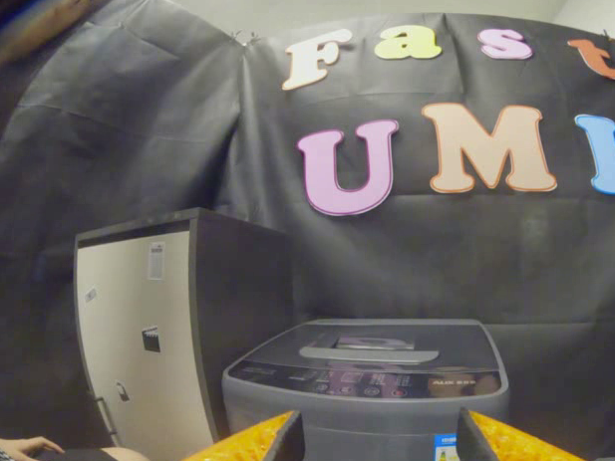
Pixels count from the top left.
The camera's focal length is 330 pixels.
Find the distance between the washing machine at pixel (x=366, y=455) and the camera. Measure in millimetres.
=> 281 mm
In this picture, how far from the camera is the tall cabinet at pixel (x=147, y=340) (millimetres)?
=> 431 mm
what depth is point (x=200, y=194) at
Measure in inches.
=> 38.6 in
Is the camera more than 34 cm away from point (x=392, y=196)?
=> yes
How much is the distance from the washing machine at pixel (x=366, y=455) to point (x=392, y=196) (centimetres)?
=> 67.9 cm
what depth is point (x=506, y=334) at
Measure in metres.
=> 0.639 m
